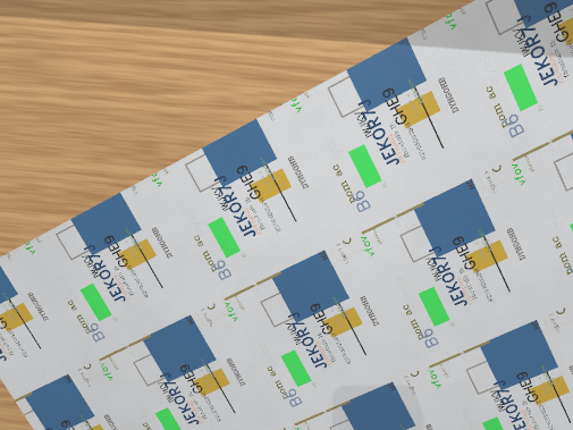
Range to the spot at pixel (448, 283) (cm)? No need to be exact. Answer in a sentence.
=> Relative to the camera, the spot at pixel (448, 283) sits at a depth of 19 cm.
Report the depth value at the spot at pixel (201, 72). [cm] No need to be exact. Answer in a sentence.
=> Along the camera's viewing axis, the spot at pixel (201, 72) is 19 cm out.
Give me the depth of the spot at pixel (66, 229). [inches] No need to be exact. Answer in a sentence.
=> The z-distance from the camera to the spot at pixel (66, 229) is 8 in.
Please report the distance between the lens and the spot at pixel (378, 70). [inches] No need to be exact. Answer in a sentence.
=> The z-distance from the camera to the spot at pixel (378, 70) is 7 in.
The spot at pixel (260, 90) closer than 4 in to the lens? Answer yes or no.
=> No
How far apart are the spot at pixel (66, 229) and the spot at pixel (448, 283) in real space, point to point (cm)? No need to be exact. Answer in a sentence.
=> The 3D distance between the spot at pixel (66, 229) and the spot at pixel (448, 283) comes to 16 cm.
